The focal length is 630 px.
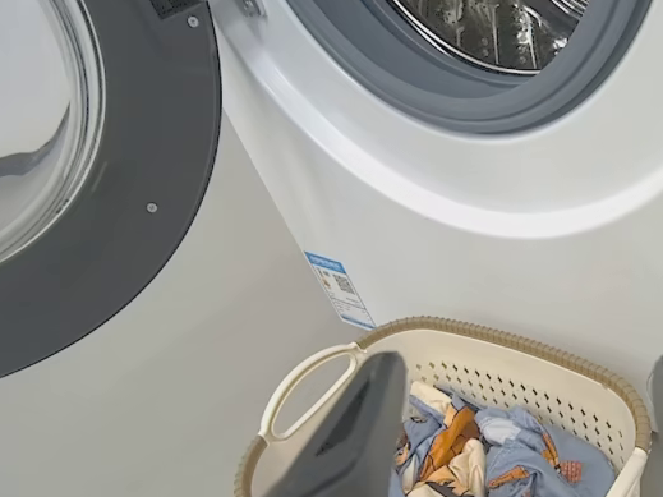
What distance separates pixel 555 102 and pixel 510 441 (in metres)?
0.249

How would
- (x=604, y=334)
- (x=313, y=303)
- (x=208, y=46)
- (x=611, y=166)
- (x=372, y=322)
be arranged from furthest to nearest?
(x=313, y=303)
(x=372, y=322)
(x=208, y=46)
(x=604, y=334)
(x=611, y=166)

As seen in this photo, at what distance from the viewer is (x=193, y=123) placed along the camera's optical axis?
1.719 feet

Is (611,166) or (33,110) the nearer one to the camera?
(611,166)

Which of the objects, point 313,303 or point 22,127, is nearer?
point 22,127

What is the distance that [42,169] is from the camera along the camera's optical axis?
1.627 ft

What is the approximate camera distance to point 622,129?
339 millimetres

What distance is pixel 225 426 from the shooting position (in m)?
0.719

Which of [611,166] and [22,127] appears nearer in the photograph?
[611,166]

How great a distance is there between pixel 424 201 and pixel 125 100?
219 millimetres

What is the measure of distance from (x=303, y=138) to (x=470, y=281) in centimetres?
18.6

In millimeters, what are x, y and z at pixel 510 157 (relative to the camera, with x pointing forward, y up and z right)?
(424, 63, 119)

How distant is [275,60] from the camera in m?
0.542

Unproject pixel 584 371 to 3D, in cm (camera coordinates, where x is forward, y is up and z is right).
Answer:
(42.9, -8.8, 17.7)

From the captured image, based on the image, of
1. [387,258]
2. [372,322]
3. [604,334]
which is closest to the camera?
[604,334]

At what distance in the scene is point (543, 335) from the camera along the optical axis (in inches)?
19.34

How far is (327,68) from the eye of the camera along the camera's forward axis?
1.648 feet

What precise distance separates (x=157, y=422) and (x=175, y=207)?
1.051 feet

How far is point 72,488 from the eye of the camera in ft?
2.417

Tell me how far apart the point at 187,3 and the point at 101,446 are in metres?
0.499

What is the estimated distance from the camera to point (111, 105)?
1.605 ft

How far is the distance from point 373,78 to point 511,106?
11.7 centimetres

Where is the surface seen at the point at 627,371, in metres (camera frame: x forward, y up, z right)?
(0.440, -0.092, 0.217)
